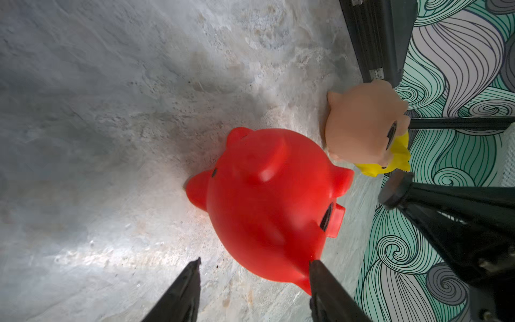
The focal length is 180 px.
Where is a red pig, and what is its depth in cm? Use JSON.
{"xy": [272, 187], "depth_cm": 10.4}
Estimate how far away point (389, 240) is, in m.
0.703
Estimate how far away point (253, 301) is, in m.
0.254
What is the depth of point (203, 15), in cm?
14.9
